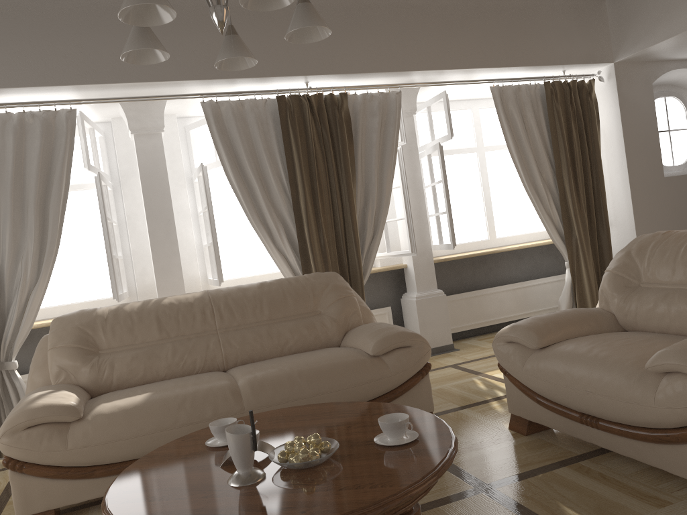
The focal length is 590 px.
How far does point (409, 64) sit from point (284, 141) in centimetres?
116

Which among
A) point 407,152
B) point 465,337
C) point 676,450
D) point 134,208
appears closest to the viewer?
point 676,450

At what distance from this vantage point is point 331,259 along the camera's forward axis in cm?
445

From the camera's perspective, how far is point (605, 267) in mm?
5269

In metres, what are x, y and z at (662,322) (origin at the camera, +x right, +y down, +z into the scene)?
(1.43, 0.29, 2.67)

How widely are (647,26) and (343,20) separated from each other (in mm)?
2532

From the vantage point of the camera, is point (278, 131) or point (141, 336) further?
point (278, 131)

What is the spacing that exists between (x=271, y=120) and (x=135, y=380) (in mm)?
2126

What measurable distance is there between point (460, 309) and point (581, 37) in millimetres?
2607

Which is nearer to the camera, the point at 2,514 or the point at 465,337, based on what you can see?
the point at 2,514

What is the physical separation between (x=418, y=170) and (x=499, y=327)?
1809 millimetres

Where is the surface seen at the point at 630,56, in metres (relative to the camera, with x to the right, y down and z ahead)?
(2.46, -1.72, 5.10)

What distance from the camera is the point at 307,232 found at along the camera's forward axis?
169 inches

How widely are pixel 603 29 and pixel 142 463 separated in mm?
5096

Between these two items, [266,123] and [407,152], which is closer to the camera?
[266,123]

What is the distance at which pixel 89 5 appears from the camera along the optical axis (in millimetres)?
3822

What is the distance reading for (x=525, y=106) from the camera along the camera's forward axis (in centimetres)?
514

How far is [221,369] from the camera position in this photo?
3.40 meters

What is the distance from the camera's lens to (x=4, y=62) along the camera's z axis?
3.65m

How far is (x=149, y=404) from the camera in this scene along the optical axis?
9.13ft

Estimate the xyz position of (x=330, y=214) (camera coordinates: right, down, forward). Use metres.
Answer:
(-0.10, -0.33, 4.48)

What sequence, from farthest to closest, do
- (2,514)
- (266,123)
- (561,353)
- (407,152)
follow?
(407,152) → (266,123) → (2,514) → (561,353)

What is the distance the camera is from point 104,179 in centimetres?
433
